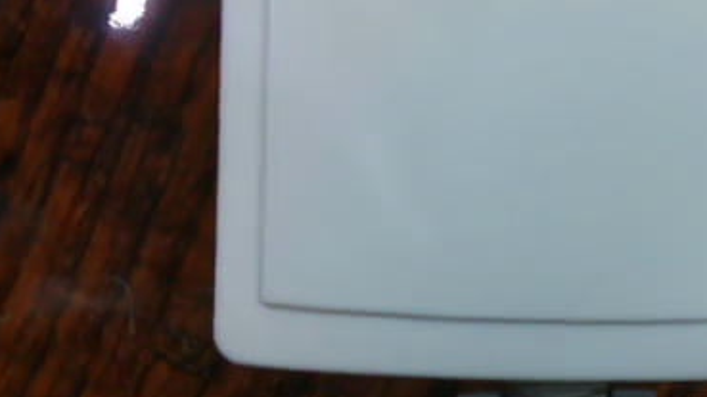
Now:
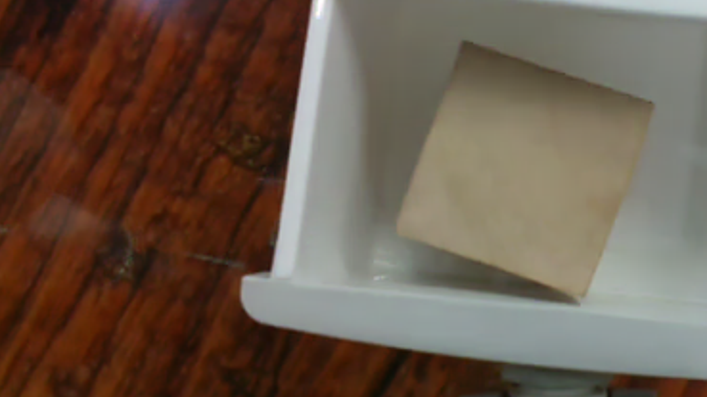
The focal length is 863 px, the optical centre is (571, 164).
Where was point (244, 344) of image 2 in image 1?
out of view
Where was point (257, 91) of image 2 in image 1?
[196, 291]
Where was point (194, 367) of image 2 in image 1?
out of view
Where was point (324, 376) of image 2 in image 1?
out of view
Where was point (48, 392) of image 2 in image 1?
out of view
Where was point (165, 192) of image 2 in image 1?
out of view
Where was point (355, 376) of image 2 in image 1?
out of view
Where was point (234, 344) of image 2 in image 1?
out of view
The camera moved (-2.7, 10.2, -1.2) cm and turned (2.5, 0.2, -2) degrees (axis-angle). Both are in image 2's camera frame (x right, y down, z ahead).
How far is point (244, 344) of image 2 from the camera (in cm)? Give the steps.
In image 1: out of view, so can't triangulate
Estimated depth ≈ 39.4 cm
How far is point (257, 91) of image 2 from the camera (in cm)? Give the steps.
In image 1: (196, 291)
Lens distortion: small
Without the rotation = (196, 291) rotated by (-2.5, -0.2, 2) degrees = (185, 317)
Parallax in y = 317 − 91 = 226 px
Pixels from centre = 317 − 164 = 153 px
Depth = (focal length × move down − pixels from centre × move ahead) ÷ parallax = (863 × 10.2 − 153 × (-1.2)) ÷ 226 = (8802.6 − (-183.6)) ÷ 226 = 8986.2 ÷ 226 = 39.8 cm
